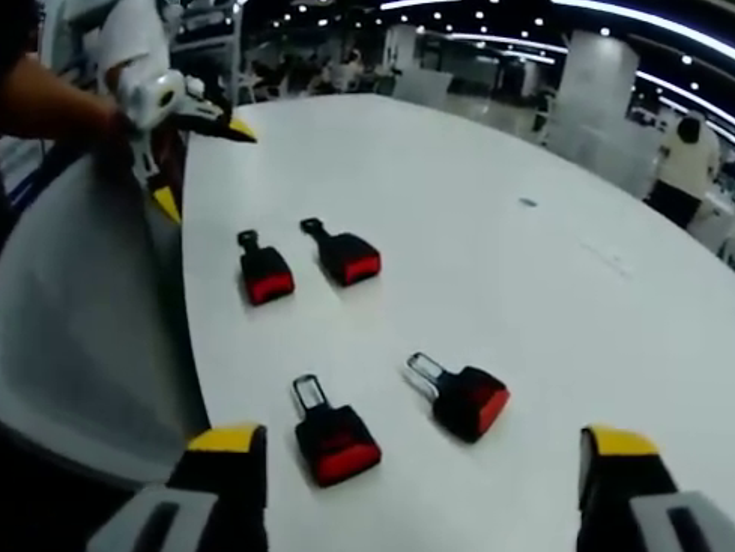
1. Out of point 639,223 and point 465,212, which one is the farther away?
point 639,223
2. Who's farther from the camera here, point 387,145 or point 304,187?
point 387,145
3. For this photo, is point 438,336 or point 573,426 closer to the camera?
point 573,426
4. What is the distance between the camera and point 541,480?
17.8 cm
5. Judging from the image, how far is point 438,336 from point 387,145?
65.7 cm
6. What's the 3D distance point 639,223 to point 541,480?
76.2 cm
